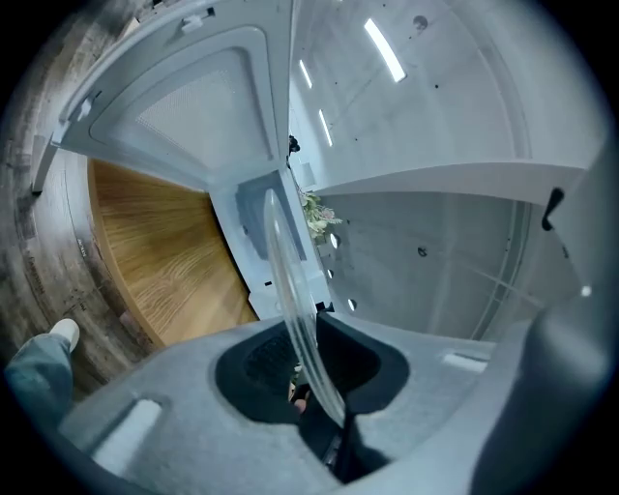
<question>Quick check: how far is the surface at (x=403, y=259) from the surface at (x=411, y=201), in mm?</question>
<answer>1377 mm</answer>
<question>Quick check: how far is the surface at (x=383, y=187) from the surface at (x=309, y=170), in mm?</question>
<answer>3879 mm</answer>
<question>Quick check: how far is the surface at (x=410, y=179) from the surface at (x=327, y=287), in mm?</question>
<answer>1374 mm</answer>
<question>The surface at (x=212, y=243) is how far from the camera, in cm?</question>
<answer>33.7 cm</answer>
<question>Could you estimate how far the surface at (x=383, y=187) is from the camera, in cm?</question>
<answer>159.1 cm</answer>
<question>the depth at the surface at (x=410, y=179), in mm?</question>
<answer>1152 mm</answer>
